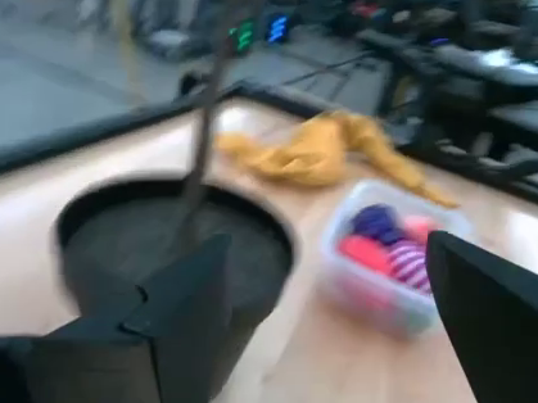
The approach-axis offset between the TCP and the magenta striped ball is 211 millimeters.
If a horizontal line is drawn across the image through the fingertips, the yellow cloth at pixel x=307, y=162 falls above it.
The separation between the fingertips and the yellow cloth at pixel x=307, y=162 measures 411 millimeters.
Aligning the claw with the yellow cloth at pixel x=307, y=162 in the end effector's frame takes 1 millimeter right and 99 millimeters down.
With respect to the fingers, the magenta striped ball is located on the right.
